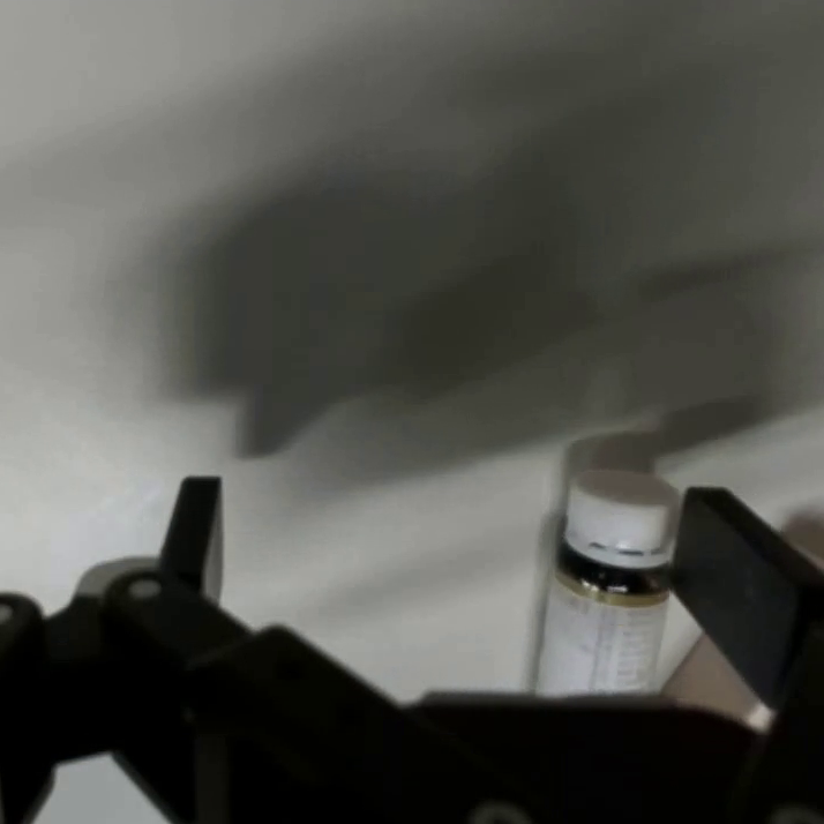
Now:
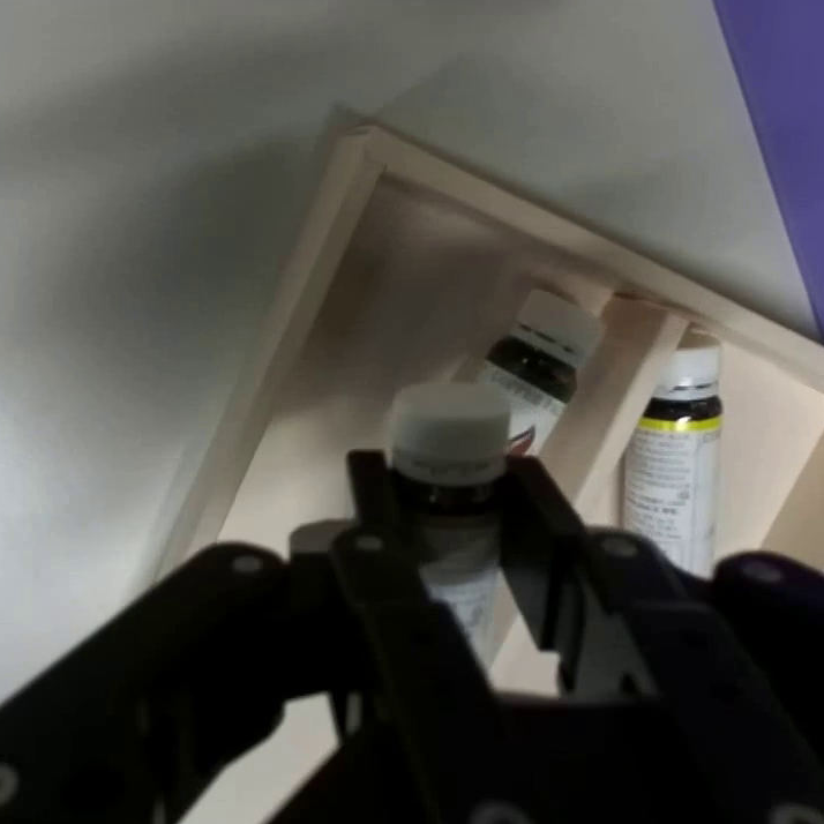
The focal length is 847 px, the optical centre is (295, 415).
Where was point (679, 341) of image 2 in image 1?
out of view
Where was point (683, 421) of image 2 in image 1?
out of view
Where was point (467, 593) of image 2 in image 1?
moved
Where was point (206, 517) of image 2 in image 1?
out of view
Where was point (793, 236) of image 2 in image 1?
out of view
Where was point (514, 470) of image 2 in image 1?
on the gripper
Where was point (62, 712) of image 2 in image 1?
on the gripper
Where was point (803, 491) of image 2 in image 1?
out of view
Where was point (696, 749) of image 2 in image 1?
on the gripper
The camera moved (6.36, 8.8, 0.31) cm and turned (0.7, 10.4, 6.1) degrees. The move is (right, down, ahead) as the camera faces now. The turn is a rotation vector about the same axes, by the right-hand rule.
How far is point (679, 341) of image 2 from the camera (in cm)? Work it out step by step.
Match in image 1: out of view, so can't triangulate
Estimated depth: about 21.5 cm
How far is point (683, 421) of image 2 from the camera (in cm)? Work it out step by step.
Match in image 1: out of view, so can't triangulate
Estimated depth: about 22.3 cm
